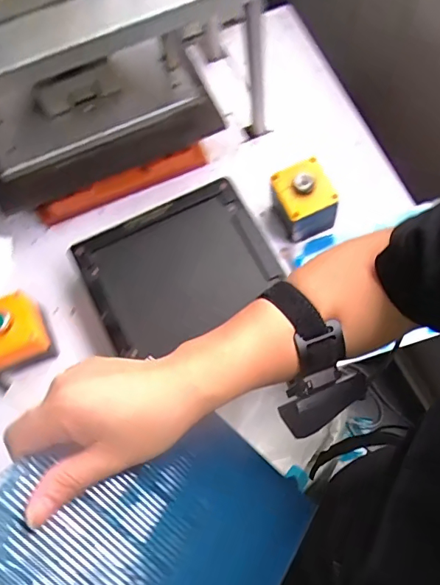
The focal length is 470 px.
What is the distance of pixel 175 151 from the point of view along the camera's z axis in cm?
72.1

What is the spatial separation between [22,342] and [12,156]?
0.24m

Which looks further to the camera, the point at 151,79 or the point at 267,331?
the point at 151,79

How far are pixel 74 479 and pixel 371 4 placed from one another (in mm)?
1119

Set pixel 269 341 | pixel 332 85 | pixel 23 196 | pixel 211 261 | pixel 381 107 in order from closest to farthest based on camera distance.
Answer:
1. pixel 269 341
2. pixel 211 261
3. pixel 23 196
4. pixel 332 85
5. pixel 381 107

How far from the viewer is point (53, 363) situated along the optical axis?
646 mm

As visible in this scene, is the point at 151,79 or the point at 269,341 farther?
the point at 151,79

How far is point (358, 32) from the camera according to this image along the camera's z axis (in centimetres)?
118.0

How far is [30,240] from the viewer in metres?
0.73

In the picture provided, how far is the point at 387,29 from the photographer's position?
1.14 meters

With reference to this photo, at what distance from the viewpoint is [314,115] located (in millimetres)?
838

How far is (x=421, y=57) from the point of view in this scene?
113.5 centimetres

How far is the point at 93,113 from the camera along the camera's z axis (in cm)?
71.6

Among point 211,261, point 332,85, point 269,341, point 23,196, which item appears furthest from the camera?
point 332,85

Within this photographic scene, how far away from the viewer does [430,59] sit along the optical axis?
3.724 feet

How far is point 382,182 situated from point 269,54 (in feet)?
0.94

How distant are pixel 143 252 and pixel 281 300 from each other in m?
0.34

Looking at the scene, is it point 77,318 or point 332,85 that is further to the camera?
point 332,85

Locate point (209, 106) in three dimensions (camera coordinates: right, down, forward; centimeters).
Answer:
(-0.8, -23.6, 69.7)

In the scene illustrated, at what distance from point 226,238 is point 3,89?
345mm

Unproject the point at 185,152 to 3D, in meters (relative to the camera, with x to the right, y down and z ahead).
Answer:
(-0.043, -0.184, 0.725)

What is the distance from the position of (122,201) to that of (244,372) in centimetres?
50.7

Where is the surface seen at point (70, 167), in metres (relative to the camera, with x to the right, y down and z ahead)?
(-0.194, -0.154, 0.701)
